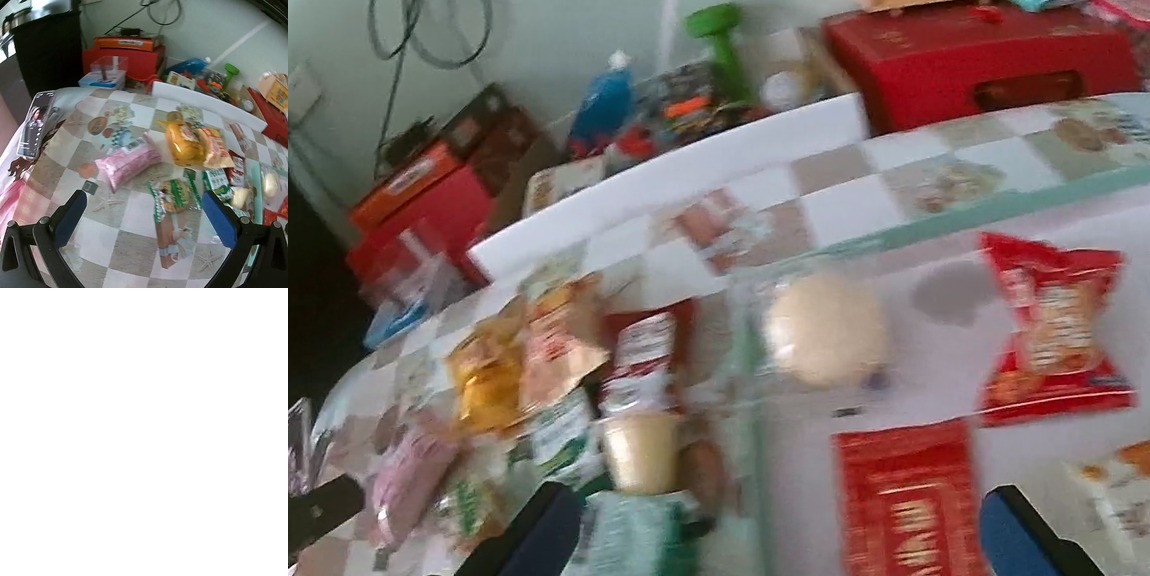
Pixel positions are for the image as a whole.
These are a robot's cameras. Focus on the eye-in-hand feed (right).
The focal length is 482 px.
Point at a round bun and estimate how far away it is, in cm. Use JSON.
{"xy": [827, 330], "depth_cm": 21.1}
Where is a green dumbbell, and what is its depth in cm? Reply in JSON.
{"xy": [725, 47], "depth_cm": 53.5}
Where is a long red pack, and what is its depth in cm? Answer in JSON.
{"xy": [911, 561], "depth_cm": 16.4}
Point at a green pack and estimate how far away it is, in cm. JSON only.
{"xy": [638, 557], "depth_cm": 18.4}
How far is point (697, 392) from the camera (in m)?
0.265
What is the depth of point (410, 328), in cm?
45.6
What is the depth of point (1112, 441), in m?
0.171
